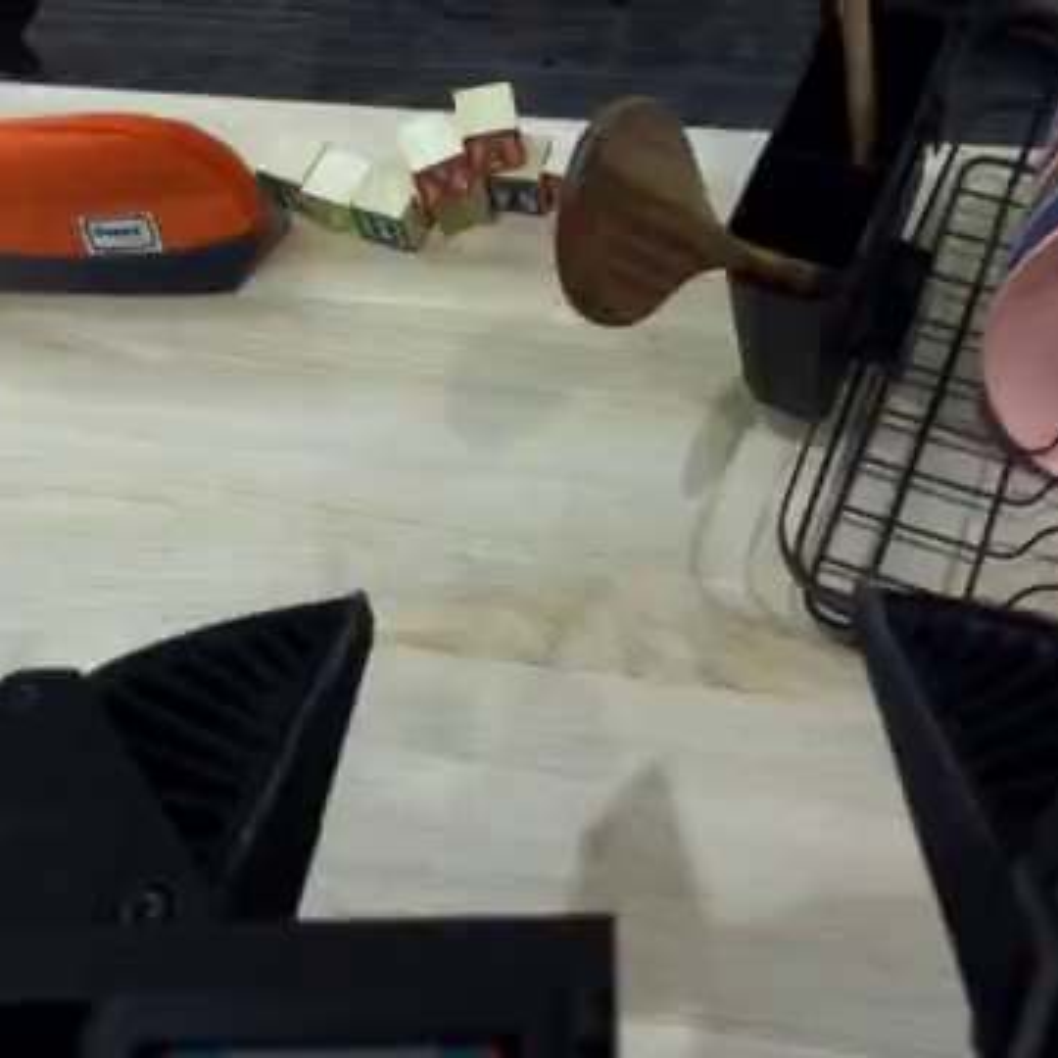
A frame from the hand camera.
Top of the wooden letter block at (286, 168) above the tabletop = 29 millimetres.
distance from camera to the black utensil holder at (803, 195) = 461 millimetres.
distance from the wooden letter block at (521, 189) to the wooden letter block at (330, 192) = 100 millimetres.
